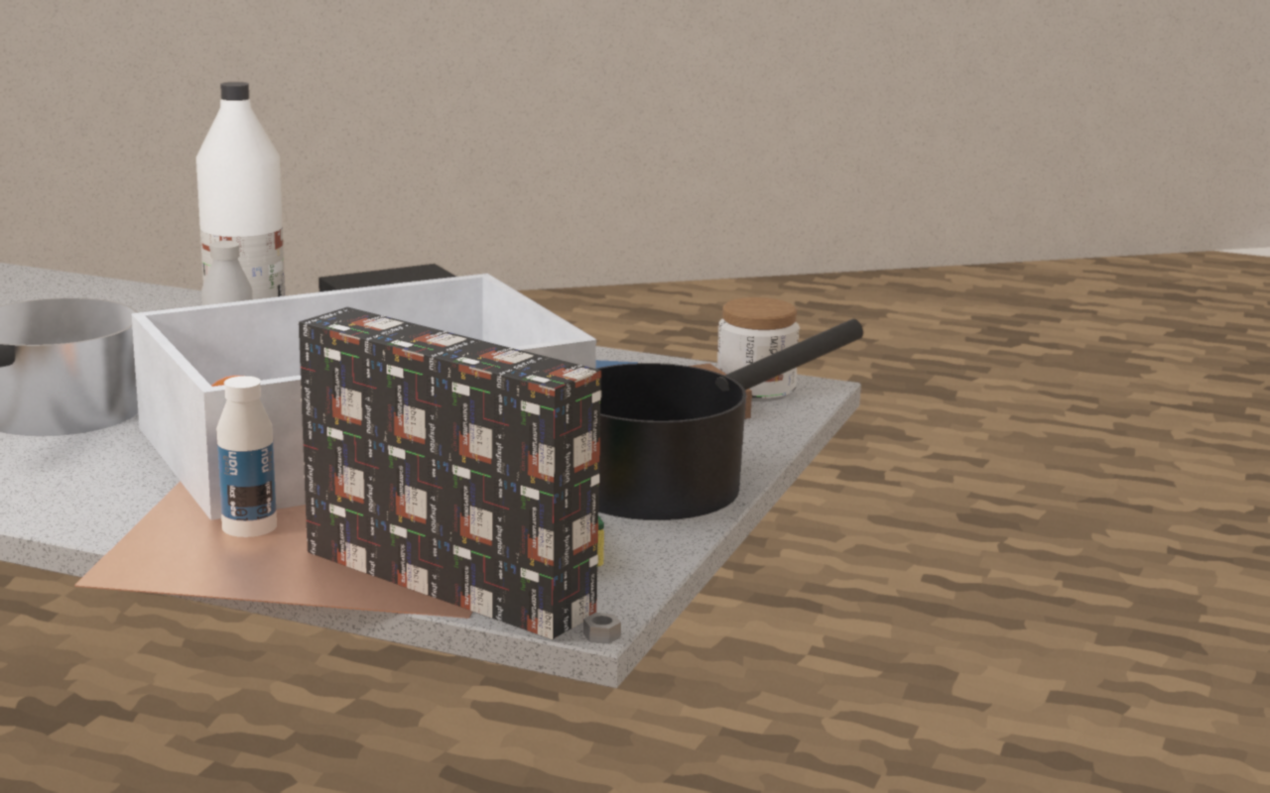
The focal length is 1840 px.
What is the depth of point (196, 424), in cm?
163.2
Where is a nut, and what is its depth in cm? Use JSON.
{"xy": [601, 627], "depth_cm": 142.0}
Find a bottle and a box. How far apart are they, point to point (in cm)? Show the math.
Bottle: pixel (246, 461), depth: about 157.7 cm
Box: pixel (452, 467), depth: about 144.1 cm
Difference in the image plane: about 19.0 cm
Depth difference = 157.7 - 144.1 = 13.6 cm
Distance = sqrt(difference in the image plane^2 + depth difference^2) = sqrt(19.0^2 + 13.6^2) = 23.4 cm
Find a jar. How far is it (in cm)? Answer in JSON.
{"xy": [758, 339], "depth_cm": 194.5}
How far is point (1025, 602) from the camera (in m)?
3.288
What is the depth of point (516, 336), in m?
1.908
